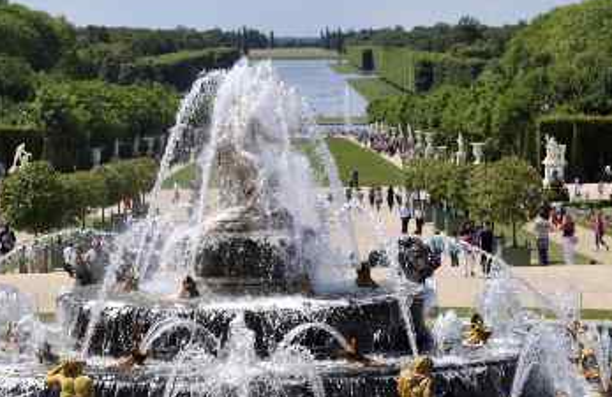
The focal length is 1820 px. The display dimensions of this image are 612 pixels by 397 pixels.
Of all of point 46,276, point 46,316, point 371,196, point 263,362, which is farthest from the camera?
point 371,196

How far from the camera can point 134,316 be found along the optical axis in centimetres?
2210

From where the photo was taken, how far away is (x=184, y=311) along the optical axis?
71.5ft

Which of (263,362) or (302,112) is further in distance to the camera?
(302,112)

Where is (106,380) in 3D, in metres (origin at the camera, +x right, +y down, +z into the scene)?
(-2.21, 2.01, 20.16)

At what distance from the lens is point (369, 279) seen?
24371mm

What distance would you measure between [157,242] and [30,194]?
804 inches

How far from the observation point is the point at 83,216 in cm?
5633

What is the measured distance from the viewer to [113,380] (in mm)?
20114

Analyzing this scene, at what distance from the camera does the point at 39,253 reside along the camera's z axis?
152 ft

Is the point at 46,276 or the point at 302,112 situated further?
the point at 46,276

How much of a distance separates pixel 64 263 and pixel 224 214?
66.3 feet

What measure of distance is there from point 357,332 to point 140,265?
17.6 feet

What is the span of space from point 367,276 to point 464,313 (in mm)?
9090

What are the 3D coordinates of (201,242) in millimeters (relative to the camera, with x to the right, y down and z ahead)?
(-1370, 581, 23994)

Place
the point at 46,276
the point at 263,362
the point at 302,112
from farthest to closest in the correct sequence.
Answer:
the point at 46,276 → the point at 302,112 → the point at 263,362

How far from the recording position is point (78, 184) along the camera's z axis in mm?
52811

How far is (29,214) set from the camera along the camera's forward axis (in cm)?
4842

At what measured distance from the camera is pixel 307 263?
2416 centimetres

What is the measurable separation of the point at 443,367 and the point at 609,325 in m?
11.0

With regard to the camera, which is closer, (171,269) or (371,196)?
(171,269)

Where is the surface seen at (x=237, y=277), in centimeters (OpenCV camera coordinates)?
(-90, 104, 2387)

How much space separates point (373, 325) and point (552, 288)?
1626 centimetres
